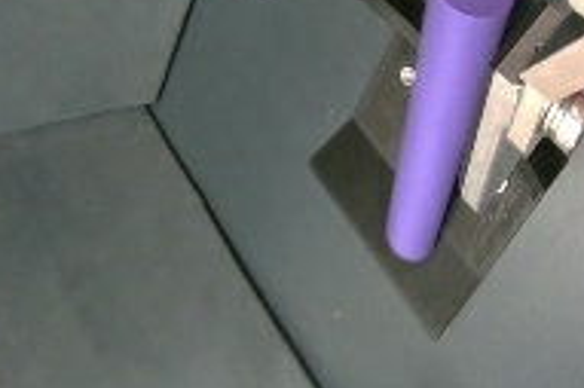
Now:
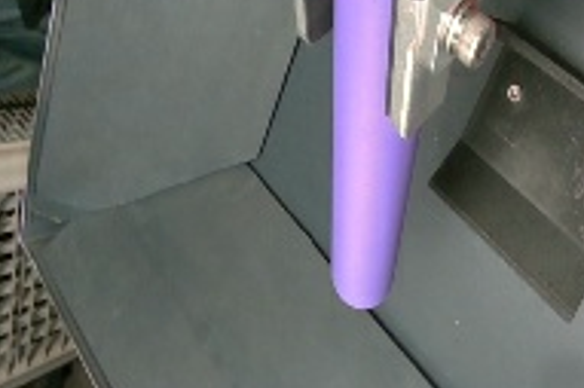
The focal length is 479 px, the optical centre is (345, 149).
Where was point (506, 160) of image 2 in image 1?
[395, 150]
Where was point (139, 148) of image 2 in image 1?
[20, 74]
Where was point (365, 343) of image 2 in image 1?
[244, 321]
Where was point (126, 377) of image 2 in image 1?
out of view
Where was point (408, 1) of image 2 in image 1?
moved
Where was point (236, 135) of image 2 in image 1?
[131, 75]
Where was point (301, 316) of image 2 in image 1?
[180, 281]
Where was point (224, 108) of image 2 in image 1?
[116, 43]
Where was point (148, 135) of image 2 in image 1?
[30, 61]
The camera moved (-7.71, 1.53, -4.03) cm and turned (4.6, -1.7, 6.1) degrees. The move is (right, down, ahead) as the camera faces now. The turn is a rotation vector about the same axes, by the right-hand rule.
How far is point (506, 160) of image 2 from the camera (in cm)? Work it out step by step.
Same point in image 1: (395, 150)
Lens distortion: small
With the camera's turn undone = (395, 150) rotated by (-4.6, 1.7, -6.1) degrees = (411, 182)
Parallax in x = 411 - 506 = -95 px
Pixels from centre = 411 - 345 = 66 px
Depth = (focal length × move right - pixels from centre × move ahead) / parallax = (479 × (-7.71) - 66 × (-4.03)) / (-95) = (-3693.09 - (-265.98)) / (-95) = -3427.11 / (-95) = 36.1 cm
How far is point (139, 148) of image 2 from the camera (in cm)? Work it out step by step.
Same point in image 1: (20, 74)
Lens distortion: small, but non-square pixels can throw off triangulation
Depth ≈ 48.4 cm
